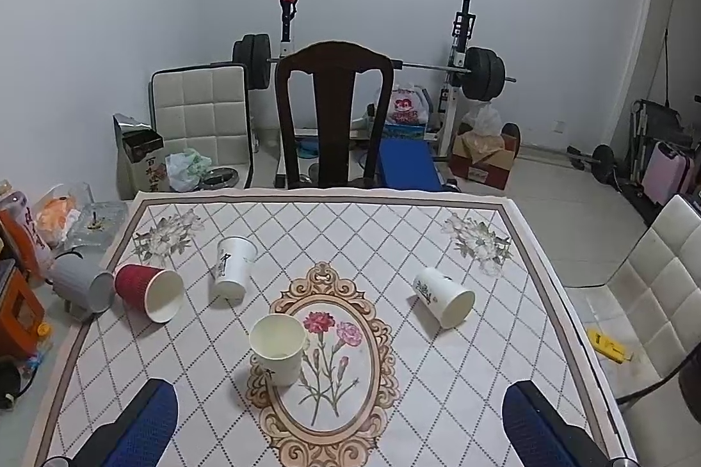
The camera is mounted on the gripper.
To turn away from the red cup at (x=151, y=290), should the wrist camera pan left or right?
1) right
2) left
1
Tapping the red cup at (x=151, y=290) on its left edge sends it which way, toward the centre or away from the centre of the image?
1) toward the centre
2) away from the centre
1
